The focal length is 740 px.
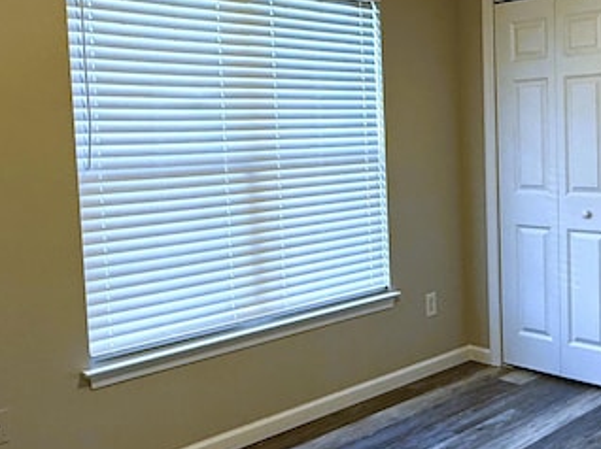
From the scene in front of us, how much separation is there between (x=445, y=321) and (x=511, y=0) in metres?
1.75

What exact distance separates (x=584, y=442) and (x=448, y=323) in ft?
3.79

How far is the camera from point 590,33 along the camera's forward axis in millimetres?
3347

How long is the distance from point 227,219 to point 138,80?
2.18ft

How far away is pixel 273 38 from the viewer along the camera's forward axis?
10.4 ft

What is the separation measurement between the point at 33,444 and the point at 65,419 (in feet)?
0.40

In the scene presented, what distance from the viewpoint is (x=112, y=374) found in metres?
2.82

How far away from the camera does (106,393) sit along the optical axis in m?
2.84

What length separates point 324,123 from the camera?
340 centimetres

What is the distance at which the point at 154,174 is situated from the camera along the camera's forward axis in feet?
9.43

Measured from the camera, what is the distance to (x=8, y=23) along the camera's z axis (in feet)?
8.32

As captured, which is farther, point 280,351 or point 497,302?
point 497,302

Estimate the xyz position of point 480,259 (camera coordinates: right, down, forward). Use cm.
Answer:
(100, 19, 403)

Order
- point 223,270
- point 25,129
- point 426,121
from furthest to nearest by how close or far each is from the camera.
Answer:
point 426,121 > point 223,270 > point 25,129

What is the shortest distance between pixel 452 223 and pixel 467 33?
105cm

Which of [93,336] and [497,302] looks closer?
[93,336]

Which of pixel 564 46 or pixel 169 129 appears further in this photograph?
pixel 564 46

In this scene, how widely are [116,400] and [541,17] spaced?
260 cm

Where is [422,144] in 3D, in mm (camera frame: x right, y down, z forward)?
(641, -422, 3827)

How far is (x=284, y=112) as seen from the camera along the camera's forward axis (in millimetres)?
3243

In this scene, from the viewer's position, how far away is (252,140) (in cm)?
314

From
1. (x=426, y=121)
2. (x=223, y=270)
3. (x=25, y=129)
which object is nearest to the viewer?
(x=25, y=129)

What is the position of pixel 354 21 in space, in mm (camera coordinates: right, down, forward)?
(259, -970, 3485)
